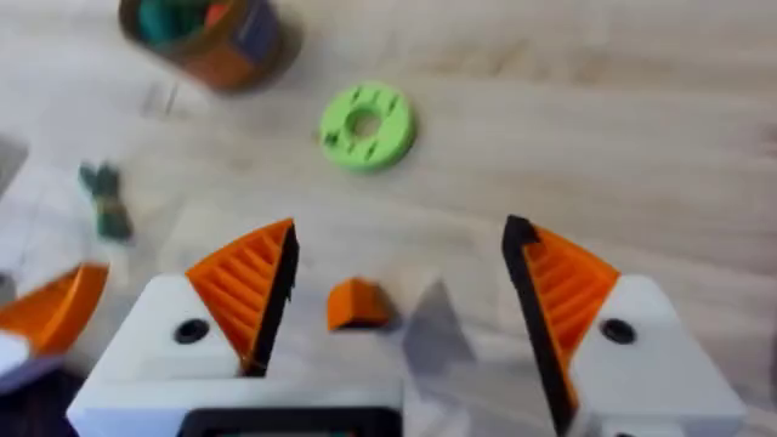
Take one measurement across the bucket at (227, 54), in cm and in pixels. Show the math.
Actual span ≈ 13.0 cm
Edge pixels: (139, 45), (279, 45)
Apparent span = 279 − 139 = 140 px
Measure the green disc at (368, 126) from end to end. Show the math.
Actual span ≈ 8.9 cm
Edge pixels: (321, 126), (413, 126)
Apparent span = 413 − 321 = 92 px
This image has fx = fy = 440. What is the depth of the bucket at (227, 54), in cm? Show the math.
Distance from the camera = focal length × actual span ÷ apparent span = 440 × 13.0 ÷ 140 = 40.9 cm
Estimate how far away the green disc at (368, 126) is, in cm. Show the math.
Distance from the camera = focal length × actual span ÷ apparent span = 440 × 8.9 ÷ 92 = 42.6 cm
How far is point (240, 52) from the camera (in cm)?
42.9
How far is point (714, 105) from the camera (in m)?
0.35
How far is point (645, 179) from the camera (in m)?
0.35
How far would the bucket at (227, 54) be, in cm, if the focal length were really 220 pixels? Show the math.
Distance from the camera = focal length × actual span ÷ apparent span = 220 × 13.0 ÷ 140 = 20.4 cm
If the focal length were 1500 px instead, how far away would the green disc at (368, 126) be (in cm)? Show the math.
Distance from the camera = focal length × actual span ÷ apparent span = 1500 × 8.9 ÷ 92 = 145.1 cm
